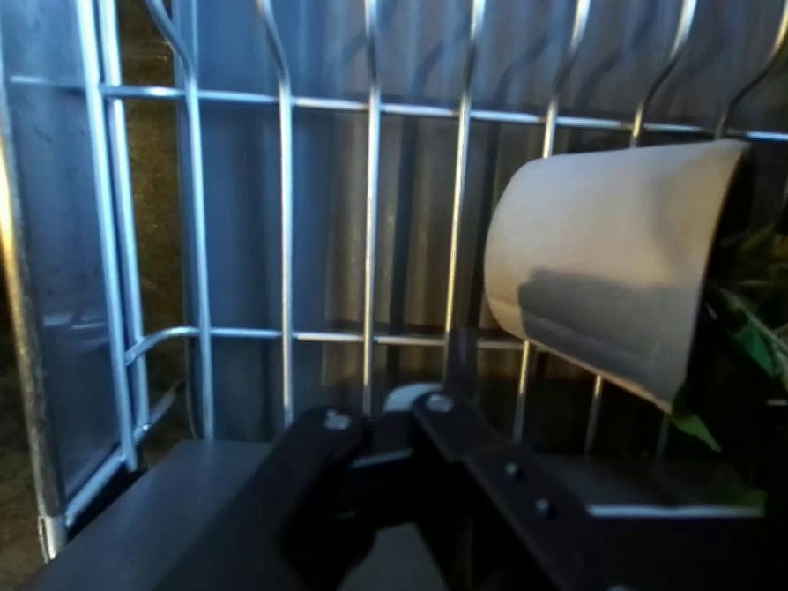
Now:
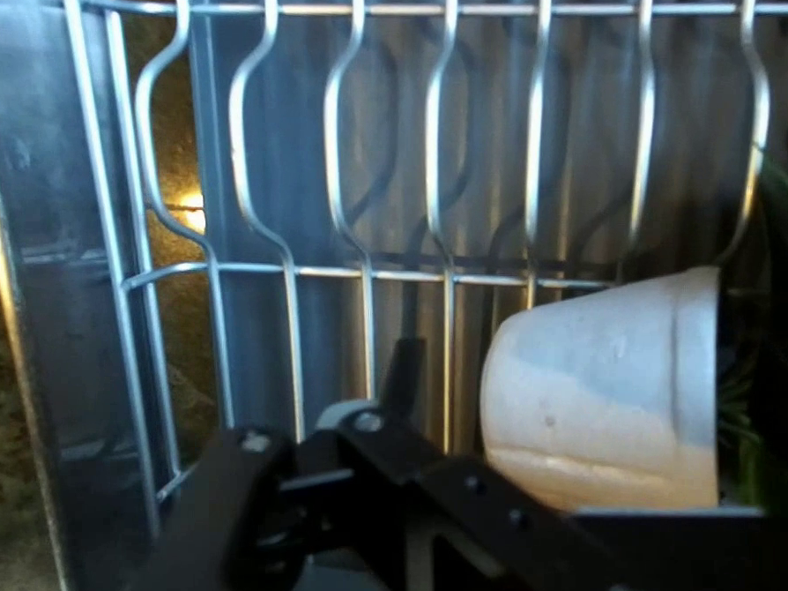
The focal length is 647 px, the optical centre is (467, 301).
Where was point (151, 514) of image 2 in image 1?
[118, 376]
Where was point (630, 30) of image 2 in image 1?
out of view
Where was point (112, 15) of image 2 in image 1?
out of view
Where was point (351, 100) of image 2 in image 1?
out of view
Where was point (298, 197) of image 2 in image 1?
[289, 21]
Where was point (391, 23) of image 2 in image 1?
out of view
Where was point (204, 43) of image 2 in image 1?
out of view
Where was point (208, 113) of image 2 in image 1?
out of view
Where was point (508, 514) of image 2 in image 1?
on the gripper
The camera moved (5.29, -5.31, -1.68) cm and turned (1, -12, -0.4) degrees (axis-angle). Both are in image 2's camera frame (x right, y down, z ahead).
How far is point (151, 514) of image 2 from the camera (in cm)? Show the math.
Same point in image 1: (118, 376)
Lens distortion: small
Without the rotation = (118, 376) rotated by (-1, 12, 0.4) degrees = (276, 379)
Disparity in y = 379 − 514 = -135 px
Pixels from centre = 379 − 301 = 78 px
Depth = (focal length × move down − pixels from centre × move ahead) / disparity = (647 × (-5.31) − 78 × (-1.68)) / (-135) = (-3435.57 − (-131.04)) / (-135) = -3304.53 / (-135) = 24.5 cm
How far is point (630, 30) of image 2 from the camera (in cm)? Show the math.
Same point in image 1: out of view, so can't triangulate
Depth by eye ≈ 22.0 cm
